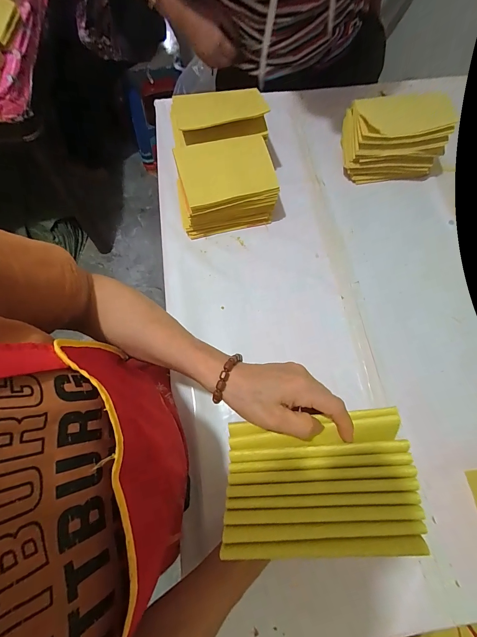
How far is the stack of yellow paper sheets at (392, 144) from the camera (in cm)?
57.4
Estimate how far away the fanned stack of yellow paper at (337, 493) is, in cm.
25.6
